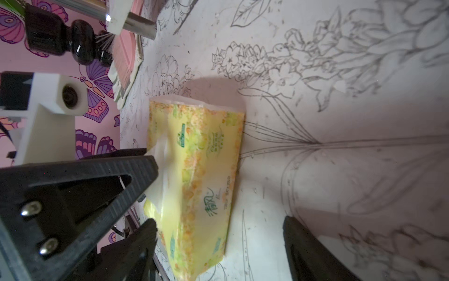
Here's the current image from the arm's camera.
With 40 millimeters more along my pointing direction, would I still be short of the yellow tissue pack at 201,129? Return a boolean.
false
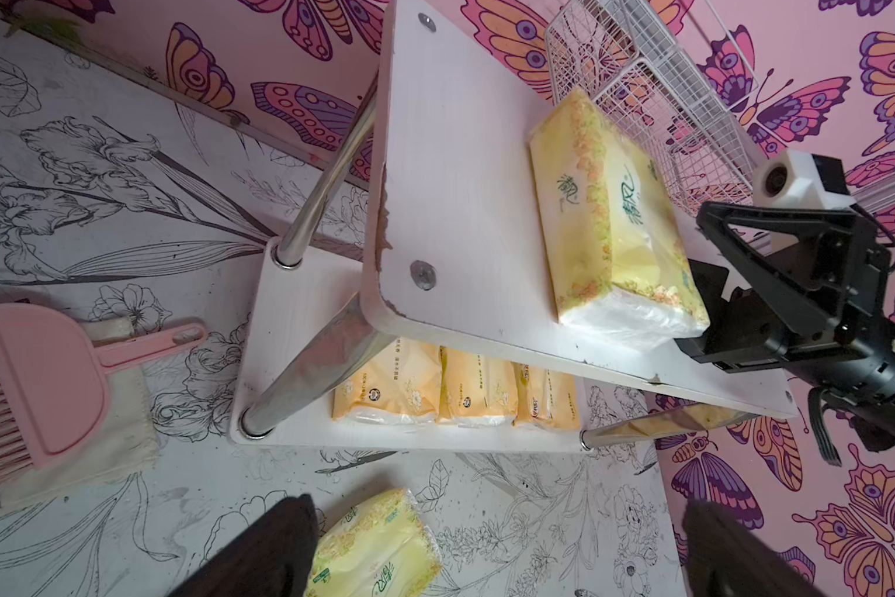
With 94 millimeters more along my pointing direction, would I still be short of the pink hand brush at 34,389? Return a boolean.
true
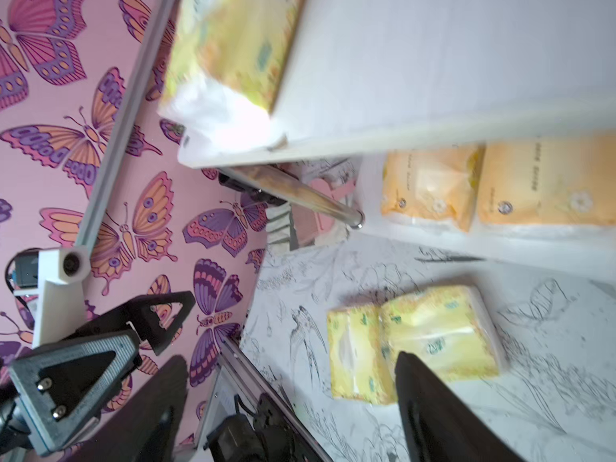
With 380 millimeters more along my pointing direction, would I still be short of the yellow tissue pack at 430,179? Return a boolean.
false
